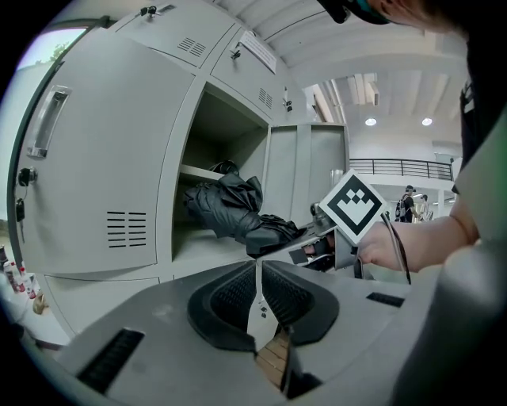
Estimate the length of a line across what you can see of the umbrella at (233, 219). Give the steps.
Actual span ≈ 12.2 cm
Opposite edges: (216, 235), (262, 196)
Apparent span = √((262 - 216)² + (235 - 196)²) = 60 px
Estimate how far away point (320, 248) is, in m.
0.138
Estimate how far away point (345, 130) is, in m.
0.279
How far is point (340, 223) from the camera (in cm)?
11.5
